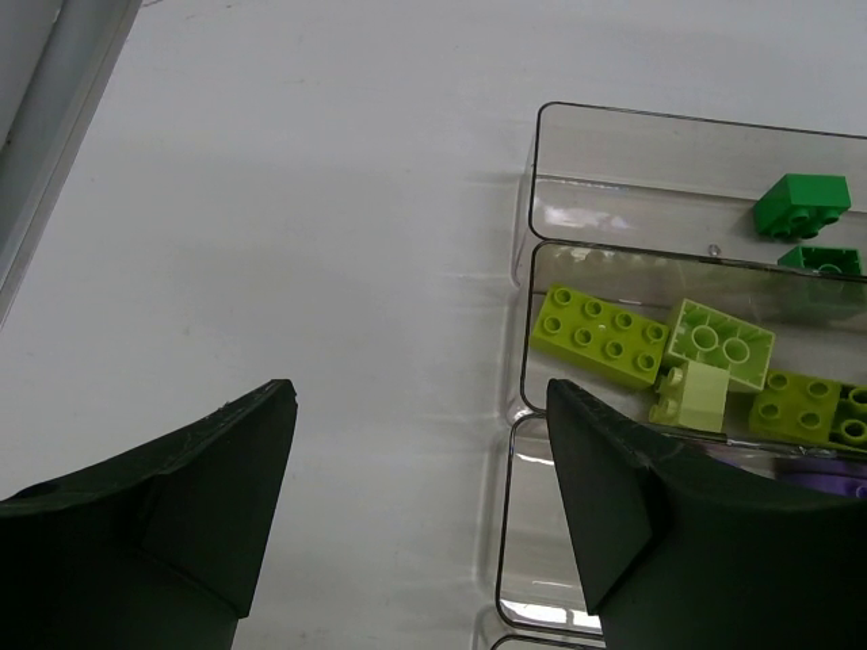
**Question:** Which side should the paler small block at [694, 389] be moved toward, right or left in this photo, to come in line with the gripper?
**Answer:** left

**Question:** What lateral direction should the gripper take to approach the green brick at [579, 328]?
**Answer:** right

